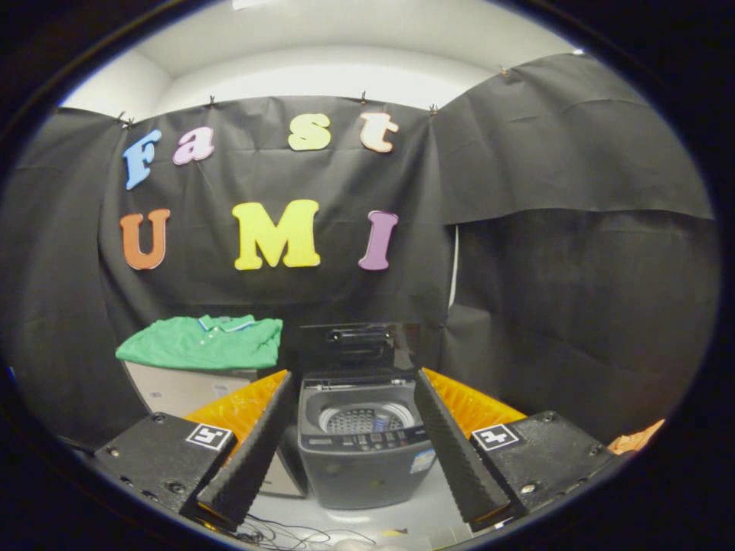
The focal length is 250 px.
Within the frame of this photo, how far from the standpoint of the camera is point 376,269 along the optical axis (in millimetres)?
1155

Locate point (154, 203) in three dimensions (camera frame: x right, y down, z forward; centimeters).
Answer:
(-98.2, -40.4, 80.2)

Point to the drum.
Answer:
(364,418)

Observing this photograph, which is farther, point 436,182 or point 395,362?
point 436,182

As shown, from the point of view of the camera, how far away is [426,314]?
3.952ft

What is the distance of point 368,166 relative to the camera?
3.468 feet

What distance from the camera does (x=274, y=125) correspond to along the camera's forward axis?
2.982 ft

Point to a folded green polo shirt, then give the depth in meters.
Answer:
(204, 343), 0.478 meters

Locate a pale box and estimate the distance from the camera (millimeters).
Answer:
(191, 390), 407 millimeters

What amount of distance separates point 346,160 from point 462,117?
0.590 meters

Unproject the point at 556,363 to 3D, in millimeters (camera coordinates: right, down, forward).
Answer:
(631, 323, 603)

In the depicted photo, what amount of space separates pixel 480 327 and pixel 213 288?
1.202 meters

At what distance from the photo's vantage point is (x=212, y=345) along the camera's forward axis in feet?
1.555

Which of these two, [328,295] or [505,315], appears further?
[328,295]

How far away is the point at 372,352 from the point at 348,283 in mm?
445

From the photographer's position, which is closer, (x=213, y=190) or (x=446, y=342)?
(x=213, y=190)

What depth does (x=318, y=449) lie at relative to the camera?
0.482m

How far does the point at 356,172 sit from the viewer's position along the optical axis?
1.046m

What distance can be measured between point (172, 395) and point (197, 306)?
63.5 centimetres

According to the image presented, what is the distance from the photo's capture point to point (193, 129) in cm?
78.6
